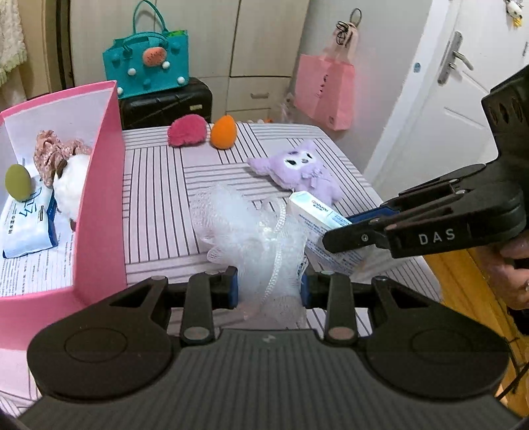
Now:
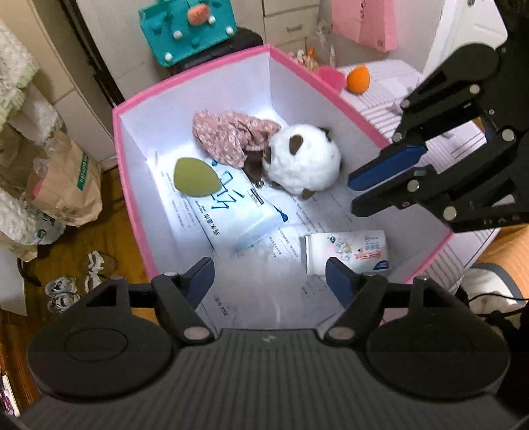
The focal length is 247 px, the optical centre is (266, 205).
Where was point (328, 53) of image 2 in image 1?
hidden
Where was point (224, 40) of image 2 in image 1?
[174, 89]
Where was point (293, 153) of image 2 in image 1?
[59, 176]
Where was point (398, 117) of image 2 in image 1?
[253, 180]
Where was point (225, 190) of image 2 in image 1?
[32, 202]
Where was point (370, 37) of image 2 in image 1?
[324, 113]
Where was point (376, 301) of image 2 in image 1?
on the gripper
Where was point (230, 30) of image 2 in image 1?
[182, 80]
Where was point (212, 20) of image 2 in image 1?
[166, 65]
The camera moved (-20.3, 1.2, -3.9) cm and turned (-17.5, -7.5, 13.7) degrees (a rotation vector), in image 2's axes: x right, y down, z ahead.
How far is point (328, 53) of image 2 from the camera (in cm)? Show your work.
In image 1: hidden, so can't triangulate
Depth by eye ~ 103.1 cm
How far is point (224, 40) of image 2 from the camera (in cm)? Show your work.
In image 1: (174, 89)
Lens distortion: too large to triangulate
Depth by eye ~ 70.2 cm
